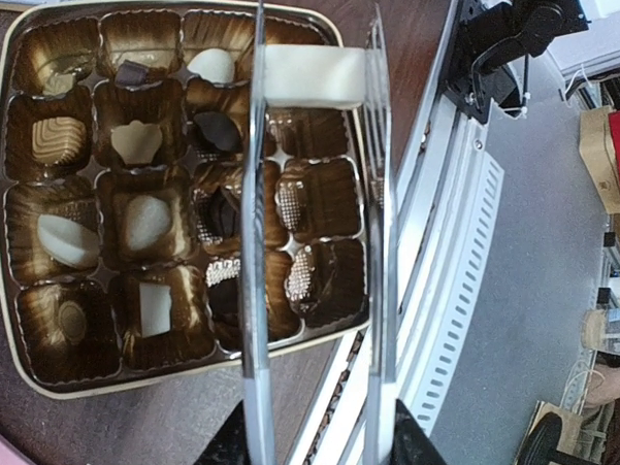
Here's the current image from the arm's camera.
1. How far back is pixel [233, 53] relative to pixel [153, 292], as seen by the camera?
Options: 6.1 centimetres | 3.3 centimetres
3.3 centimetres
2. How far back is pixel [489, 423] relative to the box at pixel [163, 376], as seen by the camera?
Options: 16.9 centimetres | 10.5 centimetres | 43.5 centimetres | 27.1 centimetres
16.9 centimetres
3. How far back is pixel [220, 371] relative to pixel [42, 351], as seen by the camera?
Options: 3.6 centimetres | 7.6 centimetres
7.6 centimetres
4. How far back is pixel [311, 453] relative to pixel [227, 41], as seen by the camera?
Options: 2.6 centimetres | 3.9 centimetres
3.9 centimetres
